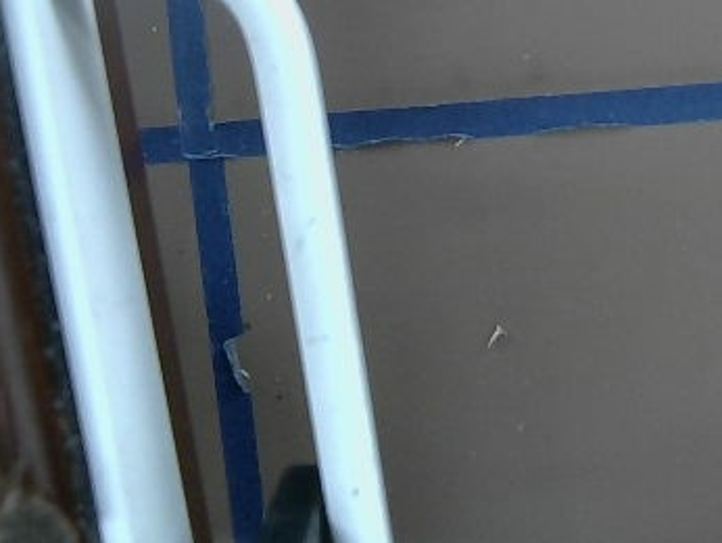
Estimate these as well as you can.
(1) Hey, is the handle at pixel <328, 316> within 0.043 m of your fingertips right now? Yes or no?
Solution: No
